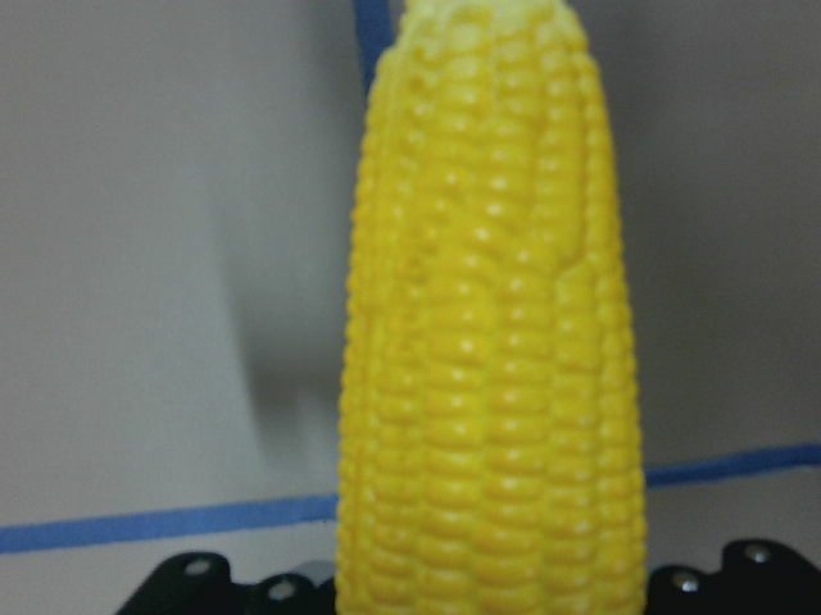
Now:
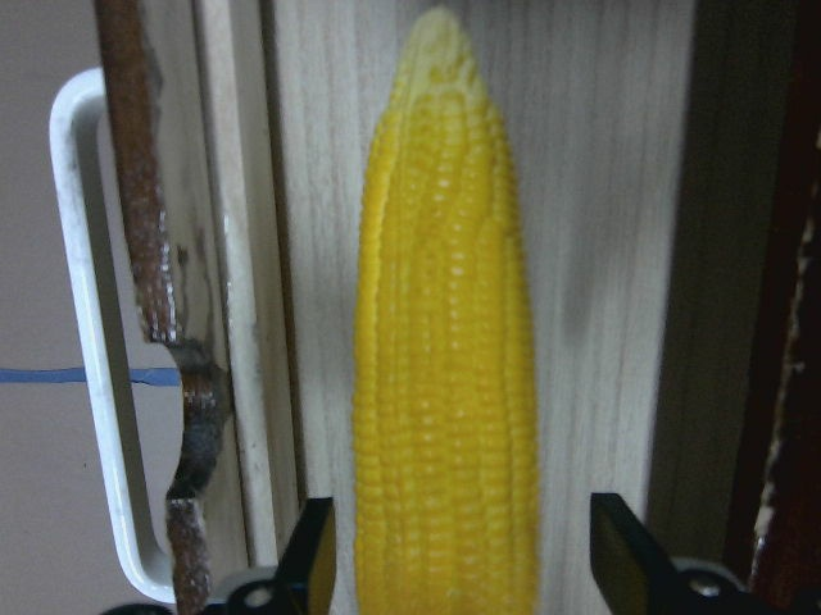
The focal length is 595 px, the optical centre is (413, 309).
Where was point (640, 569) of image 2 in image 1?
on the gripper
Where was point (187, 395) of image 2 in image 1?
out of view
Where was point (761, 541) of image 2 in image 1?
out of view
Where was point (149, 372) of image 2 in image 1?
out of view
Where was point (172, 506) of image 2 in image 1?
out of view
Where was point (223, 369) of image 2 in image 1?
out of view
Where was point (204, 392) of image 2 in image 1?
out of view
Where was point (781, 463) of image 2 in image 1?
out of view
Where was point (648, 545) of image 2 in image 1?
on the gripper
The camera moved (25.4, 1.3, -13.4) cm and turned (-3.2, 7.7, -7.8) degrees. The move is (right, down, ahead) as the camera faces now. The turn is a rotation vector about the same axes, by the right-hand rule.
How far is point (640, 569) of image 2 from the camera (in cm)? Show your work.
Match in image 1: it moves with the camera, so can't triangulate
Depth by eye ~ 11.6 cm
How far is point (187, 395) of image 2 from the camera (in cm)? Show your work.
Match in image 1: out of view, so can't triangulate
Depth by eye ~ 15.7 cm
